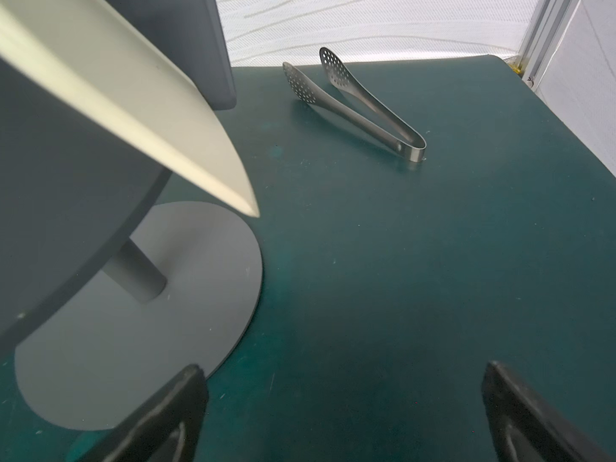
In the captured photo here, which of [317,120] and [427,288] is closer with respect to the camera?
[427,288]

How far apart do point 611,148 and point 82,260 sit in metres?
0.43

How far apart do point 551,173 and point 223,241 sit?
295mm

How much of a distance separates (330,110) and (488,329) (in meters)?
0.24

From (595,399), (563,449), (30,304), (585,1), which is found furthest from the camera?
(585,1)

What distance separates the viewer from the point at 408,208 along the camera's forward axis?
230 millimetres

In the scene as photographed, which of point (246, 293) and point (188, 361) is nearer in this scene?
point (188, 361)

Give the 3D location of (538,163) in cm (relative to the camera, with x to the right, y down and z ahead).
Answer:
(22.3, -6.1, 24.9)

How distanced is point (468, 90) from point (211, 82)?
0.32m

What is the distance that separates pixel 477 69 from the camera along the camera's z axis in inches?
14.20

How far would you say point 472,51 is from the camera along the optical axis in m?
0.37

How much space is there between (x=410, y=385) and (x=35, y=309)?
0.16m

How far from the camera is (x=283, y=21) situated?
1.194 feet

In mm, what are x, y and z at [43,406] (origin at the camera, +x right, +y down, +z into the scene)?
(-138, 85, 173)

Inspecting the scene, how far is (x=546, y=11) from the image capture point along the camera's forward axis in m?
0.31

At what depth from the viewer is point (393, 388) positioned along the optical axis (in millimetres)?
157

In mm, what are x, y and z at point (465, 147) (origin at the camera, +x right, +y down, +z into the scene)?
(159, -78, 268)

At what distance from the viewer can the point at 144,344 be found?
0.606ft

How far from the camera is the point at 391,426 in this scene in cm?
14.8

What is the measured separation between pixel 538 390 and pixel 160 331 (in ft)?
0.72

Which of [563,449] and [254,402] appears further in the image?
[254,402]

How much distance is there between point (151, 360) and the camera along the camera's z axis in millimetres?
179

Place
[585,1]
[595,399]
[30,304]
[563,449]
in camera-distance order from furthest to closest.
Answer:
[585,1] → [595,399] → [30,304] → [563,449]
